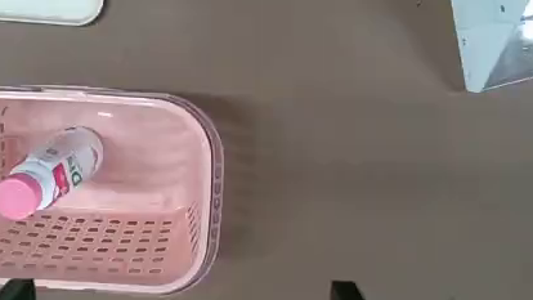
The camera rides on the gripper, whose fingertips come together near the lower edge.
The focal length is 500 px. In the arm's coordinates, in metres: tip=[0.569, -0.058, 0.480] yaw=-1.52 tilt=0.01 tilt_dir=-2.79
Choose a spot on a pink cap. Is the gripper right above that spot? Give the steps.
Pink cap: at (18, 196)
Spot straight below the gripper: (208, 134)
Offset right in the image ≈ -0.167 m
Offset up in the image ≈ -0.049 m
Image right, in the arm's axes = (cos(yaw), sin(yaw)) = (cos(-1.52), sin(-1.52)) = (0.051, -0.999)
Image up, in the arm's axes = (-sin(yaw), cos(yaw)) = (0.999, 0.051)
Move = offset right × image right + offset up × image up = -0.167 × (0.051, -0.999) + (-0.049) × (0.999, 0.051) = (-0.057, 0.164) m
Goal = tip + move = (0.569, -0.058) + (-0.057, 0.164) = (0.512, 0.106) m
Length of the move = √((-0.057)² + 0.164²) = 0.174 m
Lined up (within 0.02 m)? 0.174 ≥ 0.02, so no
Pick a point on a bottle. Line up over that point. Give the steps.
Bottle: at (70, 160)
Spot straight below the gripper: (208, 134)
Offset right in the image ≈ -0.145 m
Offset up in the image ≈ -0.035 m
Image right, in the arm's axes = (cos(yaw), sin(yaw)) = (cos(-1.52), sin(-1.52)) = (0.051, -0.999)
Image up, in the arm's axes = (-sin(yaw), cos(yaw)) = (0.999, 0.051)
Move = offset right × image right + offset up × image up = -0.145 × (0.051, -0.999) + (-0.035) × (0.999, 0.051) = (-0.042, 0.143) m
Goal = tip + move = (0.569, -0.058) + (-0.042, 0.143) = (0.527, 0.085) m
Length of the move = √((-0.042)² + 0.143²) = 0.149 m
Lined up before moving (within 0.02 m)? 0.149 ≥ 0.02, so no
